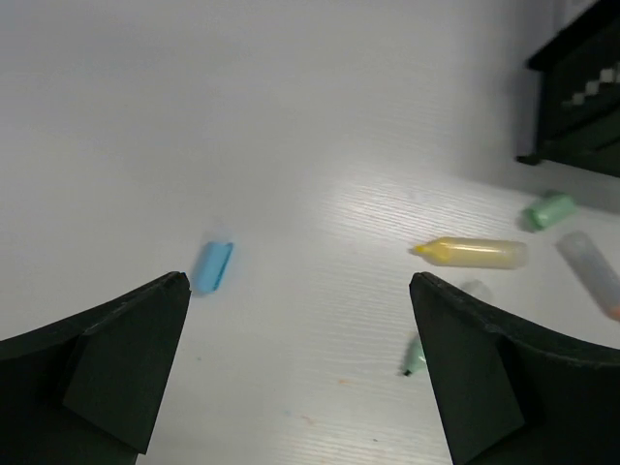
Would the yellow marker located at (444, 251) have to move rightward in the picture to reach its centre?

No

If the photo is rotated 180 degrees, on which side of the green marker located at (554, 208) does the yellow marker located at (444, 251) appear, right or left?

Right

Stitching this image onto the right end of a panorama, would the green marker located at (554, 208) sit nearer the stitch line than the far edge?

No

